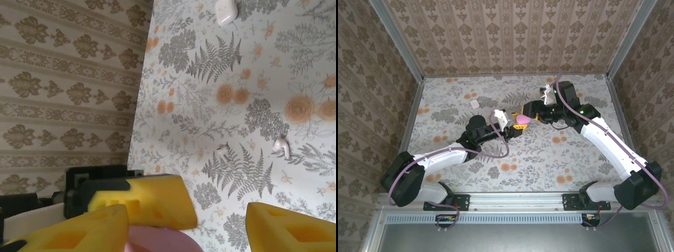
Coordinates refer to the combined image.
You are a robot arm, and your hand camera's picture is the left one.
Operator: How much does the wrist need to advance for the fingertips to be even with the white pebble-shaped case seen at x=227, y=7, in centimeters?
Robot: 40.3cm ahead.
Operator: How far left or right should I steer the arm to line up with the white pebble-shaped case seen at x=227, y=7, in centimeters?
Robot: Roughly 8.2cm to the right.
